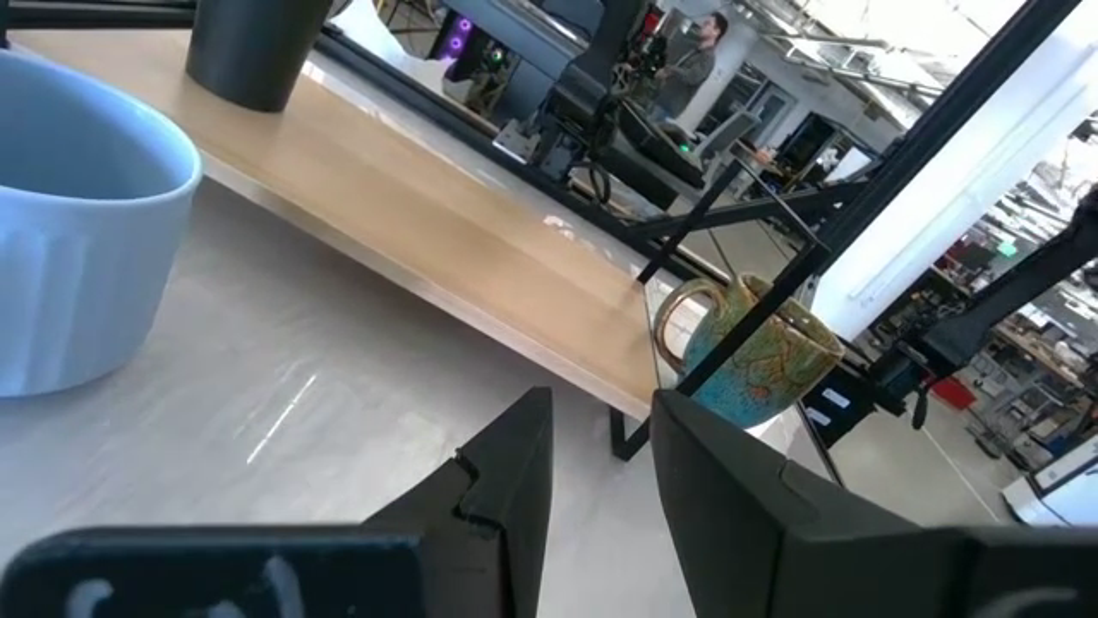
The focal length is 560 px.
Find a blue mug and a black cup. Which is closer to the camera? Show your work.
Blue mug: pixel (100, 163), depth ≈ 21.4 cm
Black cup: pixel (253, 35), depth ≈ 33.6 cm
Compare the depths: 21.4 < 33.6
Closer to the camera: blue mug
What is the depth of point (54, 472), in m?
0.175
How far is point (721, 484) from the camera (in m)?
0.072
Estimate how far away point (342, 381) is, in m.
0.266
